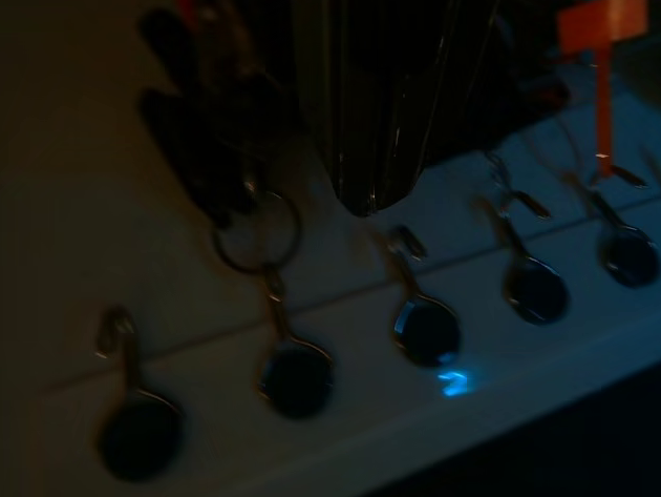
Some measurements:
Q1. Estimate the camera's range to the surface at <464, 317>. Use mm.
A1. Approximately 132 millimetres.

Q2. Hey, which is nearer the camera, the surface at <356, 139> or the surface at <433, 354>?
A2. The surface at <356, 139>.

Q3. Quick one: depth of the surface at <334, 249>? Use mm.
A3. Approximately 128 millimetres.

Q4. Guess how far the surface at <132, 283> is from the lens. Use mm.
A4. Approximately 117 millimetres.

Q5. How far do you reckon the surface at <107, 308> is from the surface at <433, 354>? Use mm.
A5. Approximately 96 millimetres.

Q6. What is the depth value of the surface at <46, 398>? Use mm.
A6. Approximately 109 millimetres.

